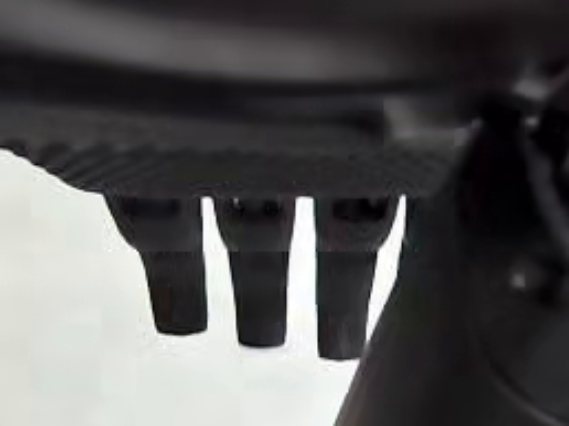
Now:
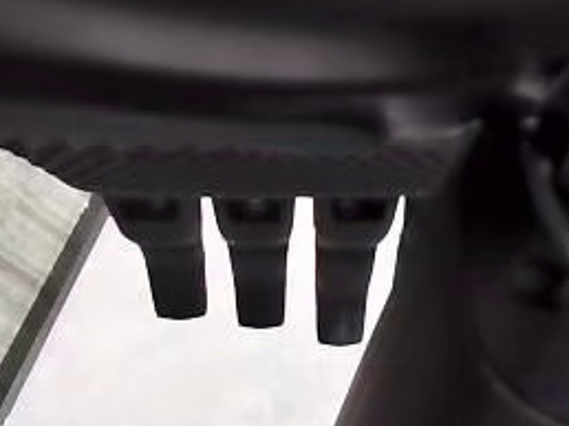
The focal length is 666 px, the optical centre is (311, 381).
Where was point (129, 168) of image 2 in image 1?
on the gripper
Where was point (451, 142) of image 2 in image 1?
on the gripper
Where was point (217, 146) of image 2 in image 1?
on the gripper
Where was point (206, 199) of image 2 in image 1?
on the gripper
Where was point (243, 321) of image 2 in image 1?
on the gripper
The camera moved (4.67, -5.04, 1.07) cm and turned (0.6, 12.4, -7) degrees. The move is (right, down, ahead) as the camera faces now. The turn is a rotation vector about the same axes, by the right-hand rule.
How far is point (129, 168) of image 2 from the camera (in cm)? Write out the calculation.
In image 1: it moves with the camera, so can't triangulate
Depth by eye: about 6.3 cm
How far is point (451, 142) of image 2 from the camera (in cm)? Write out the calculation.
In image 1: it moves with the camera, so can't triangulate
Depth by eye: about 6.5 cm
